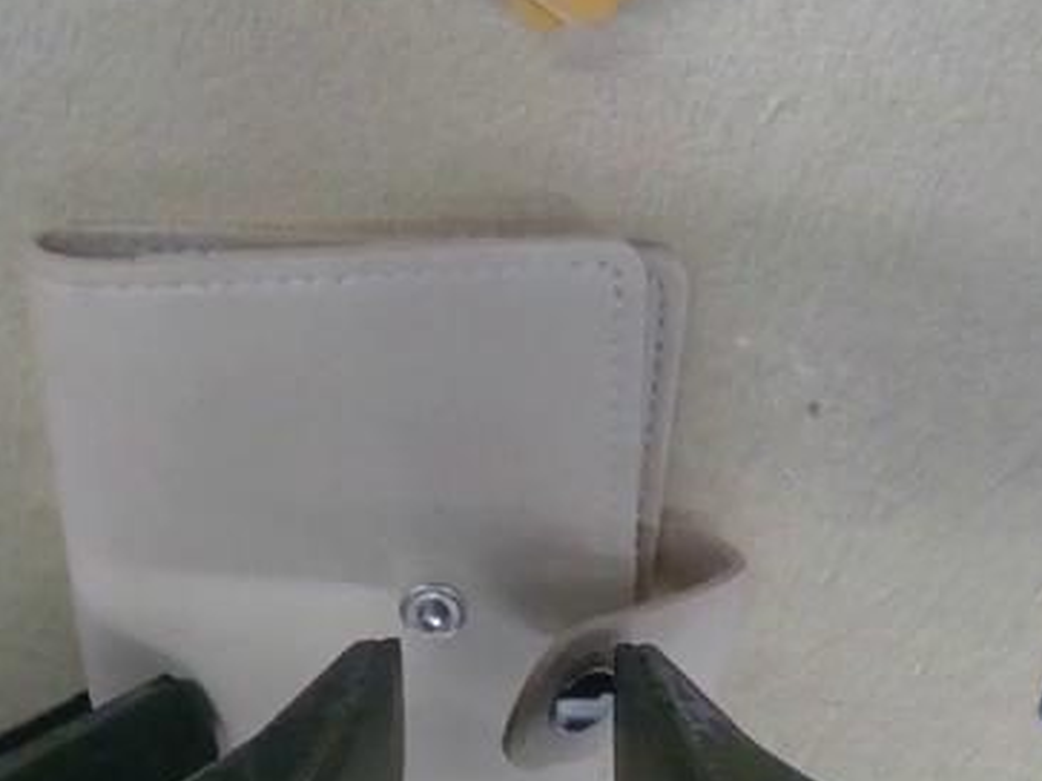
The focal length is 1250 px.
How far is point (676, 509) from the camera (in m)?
0.180
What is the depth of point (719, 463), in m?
0.177
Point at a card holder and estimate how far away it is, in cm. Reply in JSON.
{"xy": [363, 414], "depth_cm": 15.7}
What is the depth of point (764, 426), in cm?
17.4
